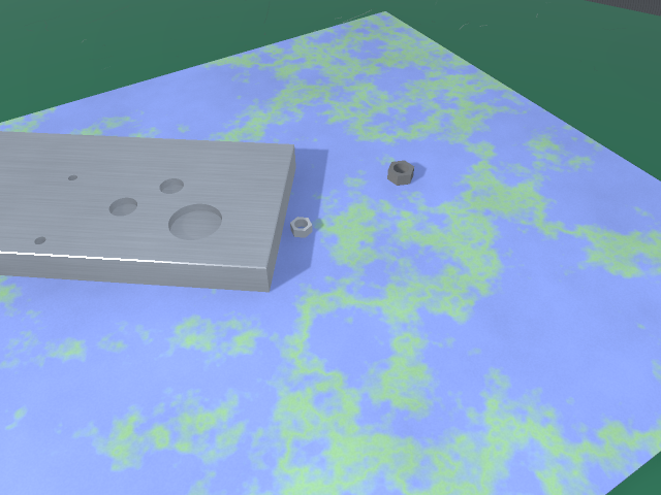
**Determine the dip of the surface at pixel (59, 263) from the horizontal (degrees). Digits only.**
90

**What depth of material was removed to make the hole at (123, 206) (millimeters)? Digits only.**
4

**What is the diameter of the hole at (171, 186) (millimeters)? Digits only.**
12

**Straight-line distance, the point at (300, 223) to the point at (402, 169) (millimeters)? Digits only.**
69

